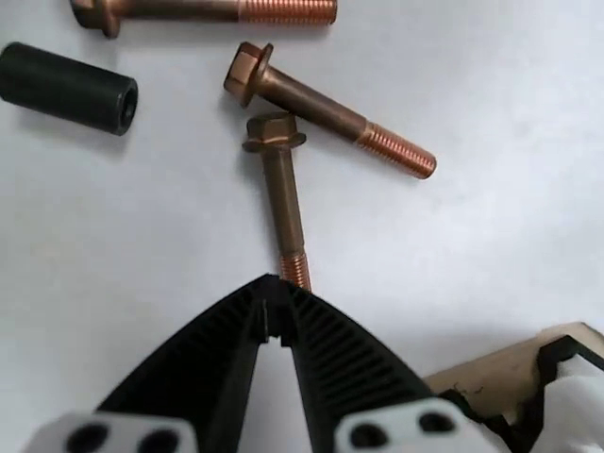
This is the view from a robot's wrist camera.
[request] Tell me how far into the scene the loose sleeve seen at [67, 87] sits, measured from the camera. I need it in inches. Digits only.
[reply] 4.9
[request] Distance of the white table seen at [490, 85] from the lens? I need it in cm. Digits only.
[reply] 14.8
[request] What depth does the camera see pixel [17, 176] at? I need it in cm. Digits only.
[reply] 14.6
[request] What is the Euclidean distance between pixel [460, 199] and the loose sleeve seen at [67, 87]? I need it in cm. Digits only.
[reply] 13.5
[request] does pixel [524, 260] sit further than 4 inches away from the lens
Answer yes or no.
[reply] yes
